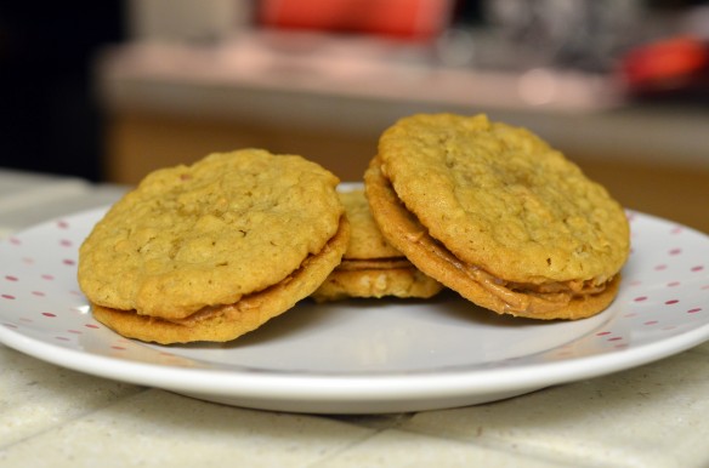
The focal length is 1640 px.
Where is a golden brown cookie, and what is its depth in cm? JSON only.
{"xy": [213, 246], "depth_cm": 43.3}
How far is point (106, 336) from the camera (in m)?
0.432
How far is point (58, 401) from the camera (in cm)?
42.2
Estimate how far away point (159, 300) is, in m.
0.421
